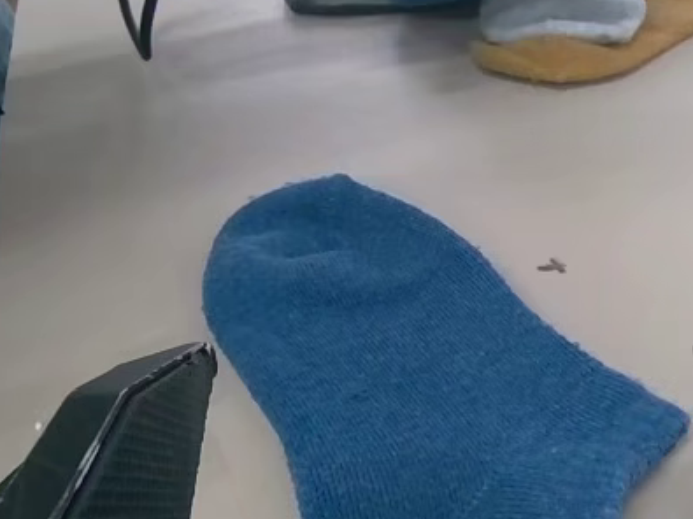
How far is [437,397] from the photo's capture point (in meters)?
0.167

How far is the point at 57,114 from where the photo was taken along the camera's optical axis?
1.131 ft

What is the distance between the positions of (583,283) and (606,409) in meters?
0.052

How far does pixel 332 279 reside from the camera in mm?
202

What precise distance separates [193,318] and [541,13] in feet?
0.683

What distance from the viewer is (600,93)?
284 millimetres

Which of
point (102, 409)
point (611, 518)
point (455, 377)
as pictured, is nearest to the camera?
point (102, 409)

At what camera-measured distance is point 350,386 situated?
173 mm

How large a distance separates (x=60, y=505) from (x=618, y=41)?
298mm

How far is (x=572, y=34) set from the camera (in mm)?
297

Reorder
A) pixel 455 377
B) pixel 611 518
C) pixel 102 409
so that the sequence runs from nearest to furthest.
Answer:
1. pixel 102 409
2. pixel 611 518
3. pixel 455 377

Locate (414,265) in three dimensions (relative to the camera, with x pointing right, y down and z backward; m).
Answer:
(0.021, 0.002, -0.205)

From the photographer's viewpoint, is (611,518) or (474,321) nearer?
(611,518)

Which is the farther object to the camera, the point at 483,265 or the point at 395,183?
the point at 395,183

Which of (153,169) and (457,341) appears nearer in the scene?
(457,341)

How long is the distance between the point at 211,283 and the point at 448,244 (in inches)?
2.82

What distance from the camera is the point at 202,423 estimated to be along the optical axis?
0.098 meters

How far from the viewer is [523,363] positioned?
0.562ft

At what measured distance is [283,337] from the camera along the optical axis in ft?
0.627

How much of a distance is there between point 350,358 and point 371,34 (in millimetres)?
233

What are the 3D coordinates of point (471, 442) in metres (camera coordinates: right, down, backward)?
(0.029, 0.042, -0.155)

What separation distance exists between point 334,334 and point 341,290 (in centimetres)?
1.5

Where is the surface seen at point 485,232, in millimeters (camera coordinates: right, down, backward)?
(46, -9, -226)
